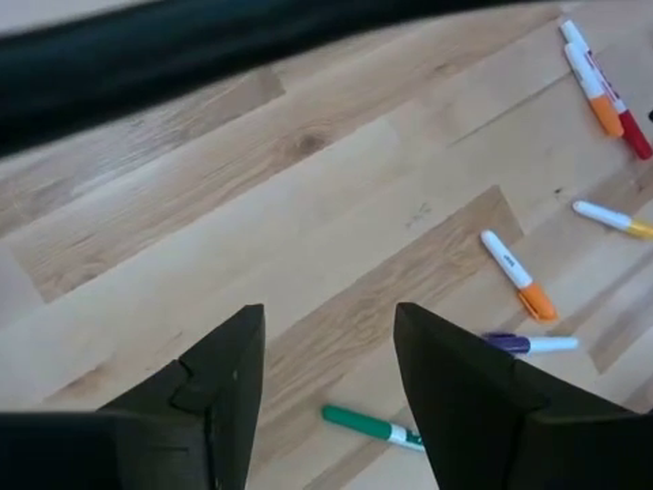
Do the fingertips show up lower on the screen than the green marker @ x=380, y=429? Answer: No.
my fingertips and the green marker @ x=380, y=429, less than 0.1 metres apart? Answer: No.
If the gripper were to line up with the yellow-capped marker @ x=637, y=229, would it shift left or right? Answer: Right.
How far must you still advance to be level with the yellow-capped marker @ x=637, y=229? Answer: 0.248 metres.
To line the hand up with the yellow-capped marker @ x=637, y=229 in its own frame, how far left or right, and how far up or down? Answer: 0.272 metres right, then 0.052 metres down.
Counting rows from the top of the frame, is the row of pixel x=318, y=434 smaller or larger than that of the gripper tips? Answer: Larger.
